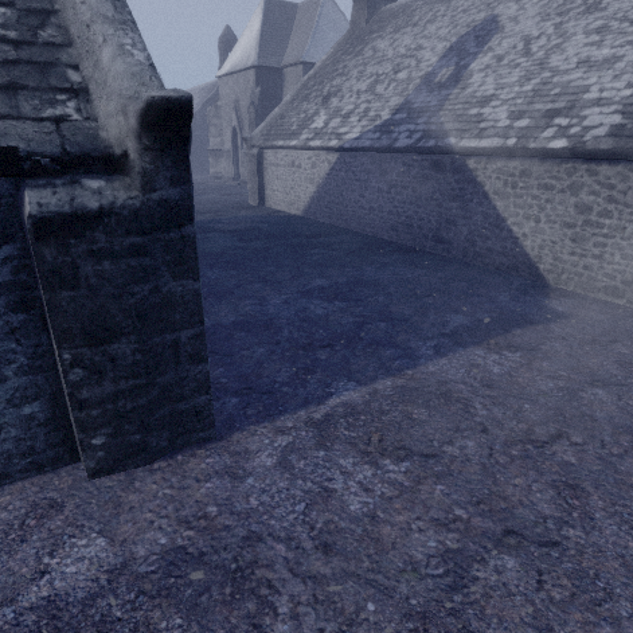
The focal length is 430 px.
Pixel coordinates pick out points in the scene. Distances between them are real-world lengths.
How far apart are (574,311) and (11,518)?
911 centimetres

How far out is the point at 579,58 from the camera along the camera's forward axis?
10.3 metres

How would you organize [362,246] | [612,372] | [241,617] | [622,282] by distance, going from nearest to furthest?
[241,617]
[612,372]
[622,282]
[362,246]

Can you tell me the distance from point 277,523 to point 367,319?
15.6ft

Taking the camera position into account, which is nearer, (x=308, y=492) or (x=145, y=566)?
(x=145, y=566)

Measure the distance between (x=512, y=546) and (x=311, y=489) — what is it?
1.71 m

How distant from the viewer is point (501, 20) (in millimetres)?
13552

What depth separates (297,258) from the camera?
11.9 metres

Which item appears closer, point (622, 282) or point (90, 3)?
point (90, 3)

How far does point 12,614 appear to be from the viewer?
2864 mm

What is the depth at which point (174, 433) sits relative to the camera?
4.36m

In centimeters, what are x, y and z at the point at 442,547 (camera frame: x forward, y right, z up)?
(341, 100, -184)

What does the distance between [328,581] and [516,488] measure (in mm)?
2011

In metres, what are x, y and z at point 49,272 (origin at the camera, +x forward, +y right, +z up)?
(3.30, -2.07, 0.34)

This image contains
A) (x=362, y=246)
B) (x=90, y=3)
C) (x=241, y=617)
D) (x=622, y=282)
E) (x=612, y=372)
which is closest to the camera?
(x=241, y=617)

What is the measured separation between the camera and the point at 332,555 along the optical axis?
3.32m

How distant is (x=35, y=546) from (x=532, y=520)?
4074 mm

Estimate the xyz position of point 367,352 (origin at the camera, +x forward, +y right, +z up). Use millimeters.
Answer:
(6591, 776, -558)

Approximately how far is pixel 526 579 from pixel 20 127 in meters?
5.04

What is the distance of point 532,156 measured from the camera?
31.4ft

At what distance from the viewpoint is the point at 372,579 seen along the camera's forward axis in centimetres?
314

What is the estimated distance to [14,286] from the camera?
349 centimetres
